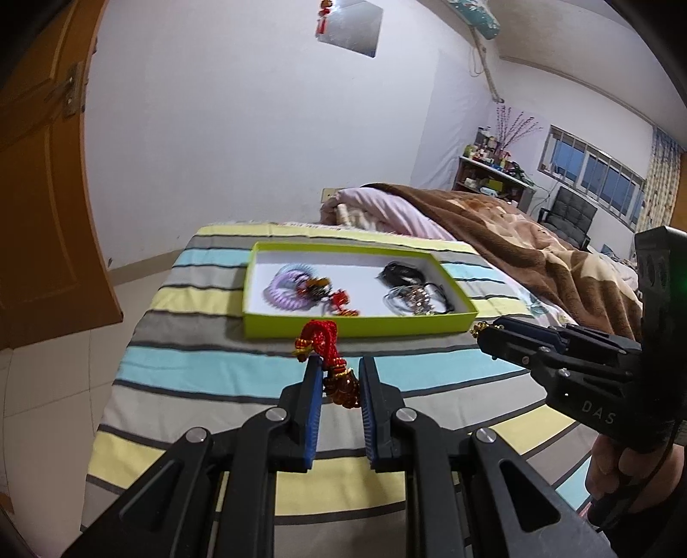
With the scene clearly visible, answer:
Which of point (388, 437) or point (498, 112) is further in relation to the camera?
point (498, 112)

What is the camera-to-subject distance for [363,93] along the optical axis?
1.20m

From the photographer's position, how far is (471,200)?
1.00 m

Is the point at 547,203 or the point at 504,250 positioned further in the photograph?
the point at 547,203

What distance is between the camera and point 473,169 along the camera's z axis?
84.34 inches

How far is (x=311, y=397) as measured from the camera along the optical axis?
89 mm

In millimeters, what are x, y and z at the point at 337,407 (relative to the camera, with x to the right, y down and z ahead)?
(-1, 96, 212)

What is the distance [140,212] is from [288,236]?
98.1 centimetres

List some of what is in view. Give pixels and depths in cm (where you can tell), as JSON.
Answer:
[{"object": "amber bead", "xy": [333, 365], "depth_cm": 11.3}, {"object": "striped bedspread", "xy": [215, 365], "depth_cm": 22.0}, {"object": "purple coil tie", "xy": [288, 288]}, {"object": "lime-green tray", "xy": [335, 329]}]

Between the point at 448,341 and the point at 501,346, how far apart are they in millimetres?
162

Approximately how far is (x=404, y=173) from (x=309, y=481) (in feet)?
6.50

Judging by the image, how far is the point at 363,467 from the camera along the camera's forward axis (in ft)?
0.56

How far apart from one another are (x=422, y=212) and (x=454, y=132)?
177.1 centimetres

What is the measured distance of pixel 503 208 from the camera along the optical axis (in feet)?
4.21

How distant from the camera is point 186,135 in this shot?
85.1cm

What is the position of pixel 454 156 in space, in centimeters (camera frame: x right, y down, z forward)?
(105.7, -127.6, 201.3)

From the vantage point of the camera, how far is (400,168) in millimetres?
1719

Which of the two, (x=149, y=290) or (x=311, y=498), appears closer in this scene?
(x=311, y=498)
